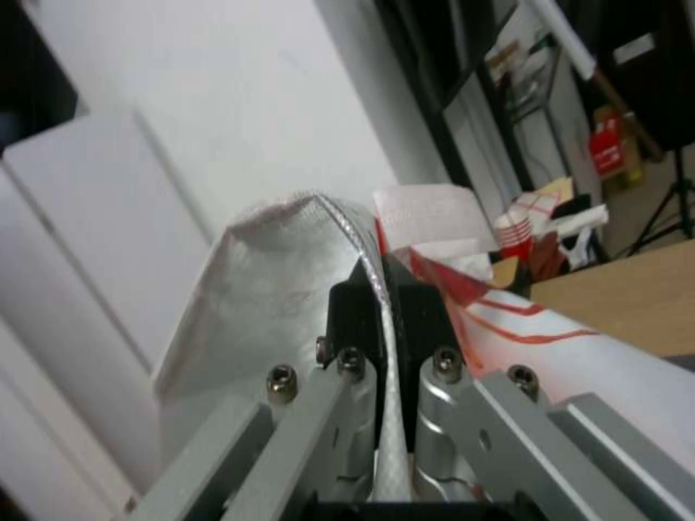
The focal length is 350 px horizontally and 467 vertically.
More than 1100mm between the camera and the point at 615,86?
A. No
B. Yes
B
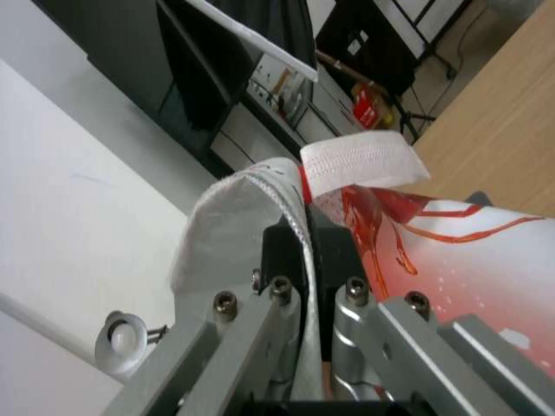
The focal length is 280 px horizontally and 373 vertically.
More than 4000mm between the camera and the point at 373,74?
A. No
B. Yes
A
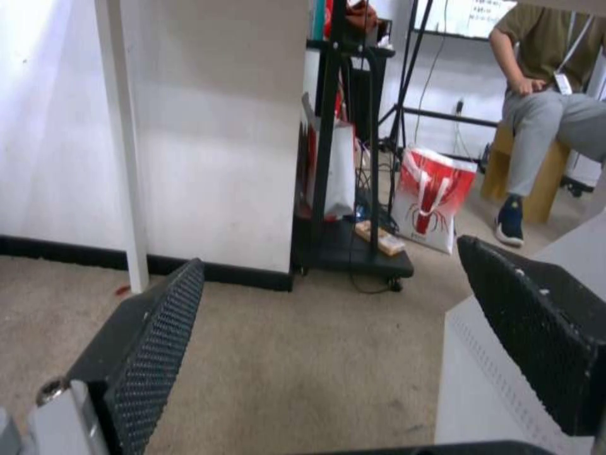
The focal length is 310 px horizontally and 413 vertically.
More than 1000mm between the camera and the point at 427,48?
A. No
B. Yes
B
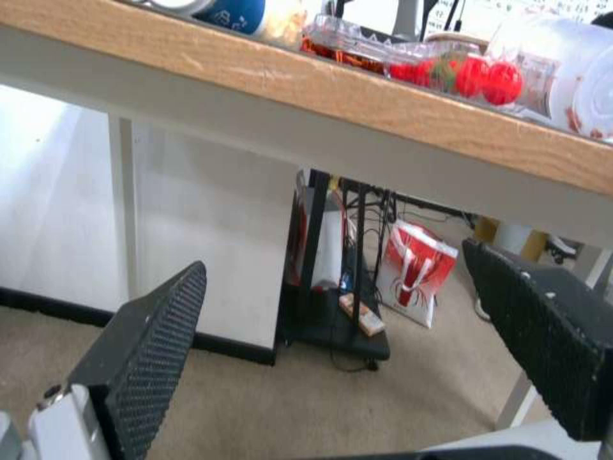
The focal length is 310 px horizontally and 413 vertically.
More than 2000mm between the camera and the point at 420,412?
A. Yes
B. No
B
